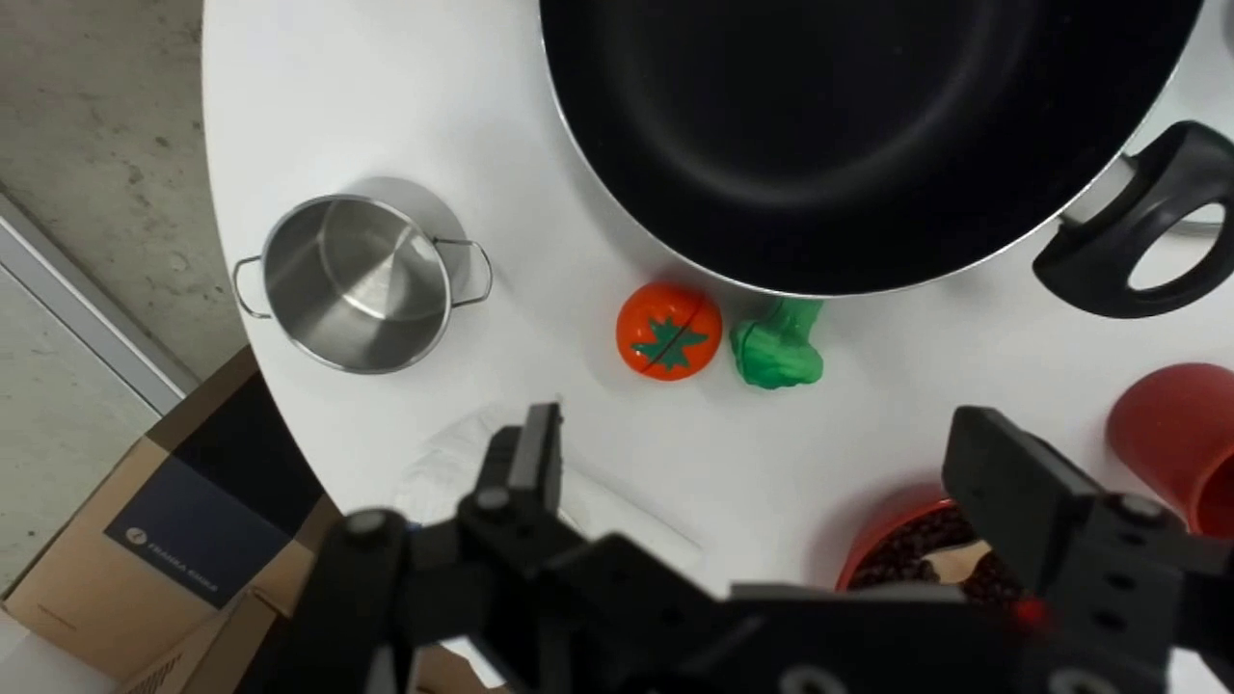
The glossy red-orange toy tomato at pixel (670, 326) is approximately 5.7 cm in width.
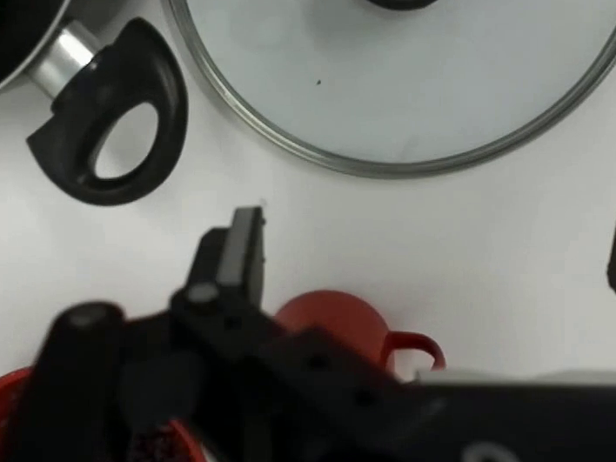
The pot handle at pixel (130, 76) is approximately 5.8 cm in width.
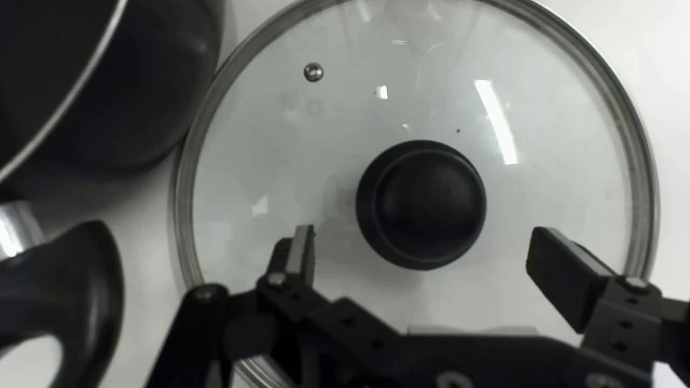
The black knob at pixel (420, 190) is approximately 5.4 cm in width.
